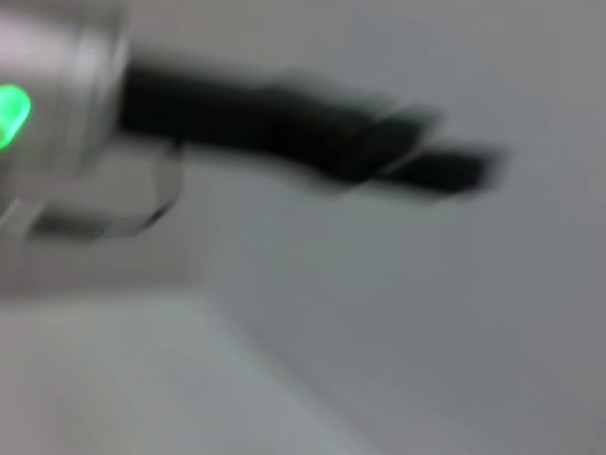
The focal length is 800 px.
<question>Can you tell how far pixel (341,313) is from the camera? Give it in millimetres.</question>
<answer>623 mm.</answer>
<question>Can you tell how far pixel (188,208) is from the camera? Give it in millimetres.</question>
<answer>817 mm.</answer>
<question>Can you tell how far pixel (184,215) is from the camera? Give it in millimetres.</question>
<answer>823 mm.</answer>
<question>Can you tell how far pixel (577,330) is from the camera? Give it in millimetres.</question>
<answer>447 mm.</answer>
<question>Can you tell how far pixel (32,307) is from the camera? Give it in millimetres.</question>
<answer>711 mm.</answer>
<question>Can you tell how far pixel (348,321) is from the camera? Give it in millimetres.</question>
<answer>618 mm.</answer>
